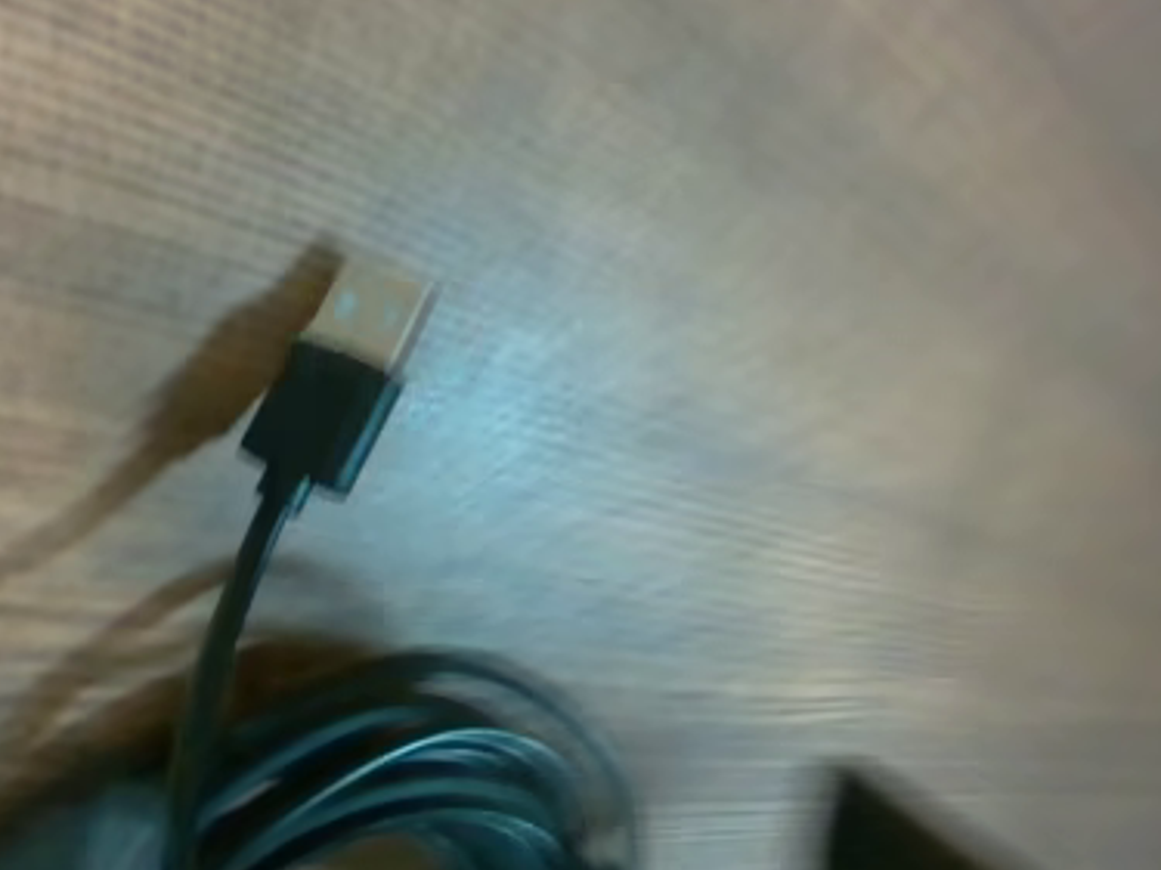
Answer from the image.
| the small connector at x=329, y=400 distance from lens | 123 mm |
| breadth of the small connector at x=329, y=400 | 14 mm |
